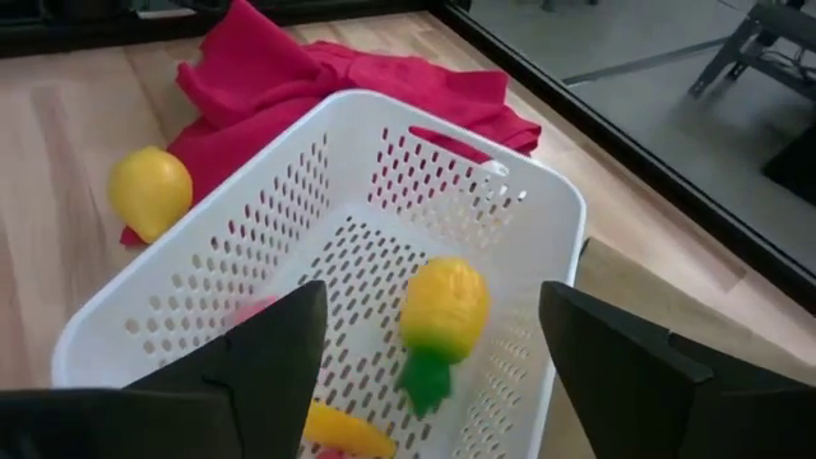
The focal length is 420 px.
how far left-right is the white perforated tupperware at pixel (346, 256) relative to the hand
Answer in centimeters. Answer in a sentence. Lining my fingers up with the white perforated tupperware at pixel (346, 256) takes a sideways move of 4.9 cm left.
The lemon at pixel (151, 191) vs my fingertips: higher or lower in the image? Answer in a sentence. The lemon at pixel (151, 191) is higher in the image.
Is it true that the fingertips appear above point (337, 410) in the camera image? Yes.
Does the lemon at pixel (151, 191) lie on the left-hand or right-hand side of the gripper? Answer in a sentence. To center on the lemon at pixel (151, 191), the arm must translate left.
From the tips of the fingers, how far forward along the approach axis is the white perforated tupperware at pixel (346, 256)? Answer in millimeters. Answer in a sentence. The approach-axis offset between the TCP and the white perforated tupperware at pixel (346, 256) is 142 mm.
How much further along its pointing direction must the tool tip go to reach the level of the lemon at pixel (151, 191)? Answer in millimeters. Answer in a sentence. Along where the gripper points, the separation between its tips and the lemon at pixel (151, 191) is 126 mm.
